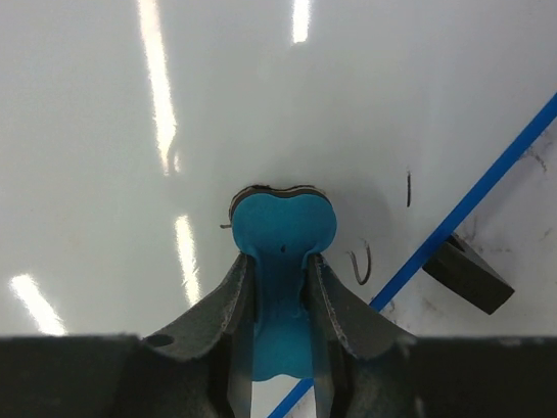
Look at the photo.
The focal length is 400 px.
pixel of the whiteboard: column 271, row 83
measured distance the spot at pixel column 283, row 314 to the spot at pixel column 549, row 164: 12.0 centimeters.
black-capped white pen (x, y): Not in the image.
